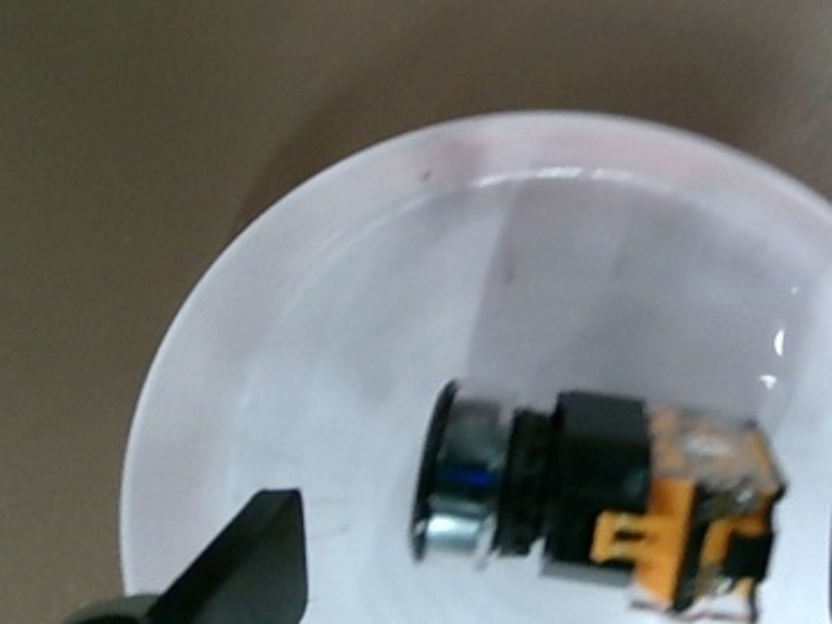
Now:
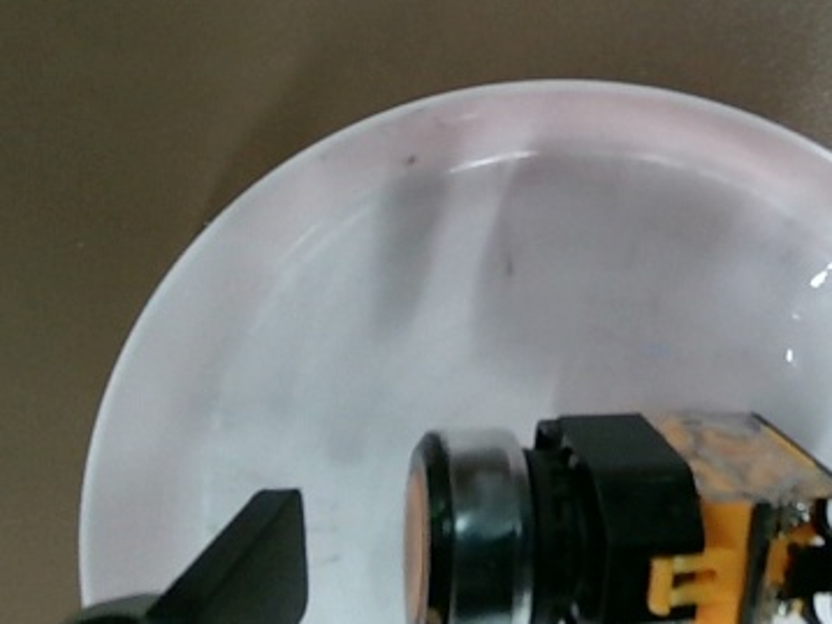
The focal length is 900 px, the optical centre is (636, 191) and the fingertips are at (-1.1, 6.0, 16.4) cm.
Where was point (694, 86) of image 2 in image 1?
[681, 120]
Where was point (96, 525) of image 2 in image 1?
[136, 488]
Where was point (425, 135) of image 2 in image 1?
[439, 155]
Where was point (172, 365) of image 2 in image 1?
[208, 352]
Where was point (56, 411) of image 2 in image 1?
[102, 391]
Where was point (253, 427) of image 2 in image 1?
[279, 407]
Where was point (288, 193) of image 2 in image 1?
[314, 204]
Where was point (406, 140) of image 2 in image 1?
[422, 159]
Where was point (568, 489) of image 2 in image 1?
[547, 444]
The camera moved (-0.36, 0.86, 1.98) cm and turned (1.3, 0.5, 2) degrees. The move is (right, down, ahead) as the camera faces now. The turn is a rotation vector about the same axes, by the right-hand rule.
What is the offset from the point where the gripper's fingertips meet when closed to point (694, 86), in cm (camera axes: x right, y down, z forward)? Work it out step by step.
In image 1: (681, 120)
Lens distortion: small
Without the rotation = (681, 120) rotated by (-1.3, -0.5, -2) degrees = (671, 139)
Parallax in y = 139 − 86 = 53 px
Pixels from centre = 139 − 191 = -52 px
Depth = (focal length × move down − pixels from centre × move ahead) ÷ parallax = (900 × 0.86 − (-52) × 1.98) ÷ 53 = (774 − (-102.96)) ÷ 53 = 876.96 ÷ 53 = 16.5 cm
Right of the camera = (x − centre x) × depth ÷ focal length = (694 − 636) × 16.5 ÷ 900 = 1.1 cm
Down from the camera = (y − centre y) × depth ÷ focal length = (86 − 191) × 16.5 ÷ 900 = -1.9 cm
From the fingertips = (right, down, depth) − fingertips = (1.1, -1.9, 16.5) − (-1.1, 6.0, 16.4) = (2.2, -7.9, 0.1) cm
If I closed now, would that point be between the fingertips? no
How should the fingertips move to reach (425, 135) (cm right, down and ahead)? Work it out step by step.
In image 1: (439, 155)
Lens distortion: small
Without the rotation = (439, 155) rotated by (-1.3, -0.5, -2) degrees = (430, 182)
Parallax in y = 182 − 135 = 47 px
Pixels from centre = 182 − 191 = -9 px
Depth = (focal length × move down − pixels from centre × move ahead) ÷ parallax = (900 × 0.86 − (-9) × 1.98) ÷ 47 = (774 − (-17.82)) ÷ 47 = 791.82 ÷ 47 = 16.8 cm
Right of the camera = (x − centre x) × depth ÷ focal length = (425 − 636) × 16.8 ÷ 900 = -3.9 cm
Down from the camera = (y − centre y) × depth ÷ focal length = (135 − 191) × 16.8 ÷ 900 = -1.0 cm
From the fingertips = (right, down, depth) − fingertips = (-3.9, -1.0, 16.8) − (-1.1, 6.0, 16.4) = (-2.8, -7.0, 0.4) cm
If I closed now, would that point be between the fingertips? no
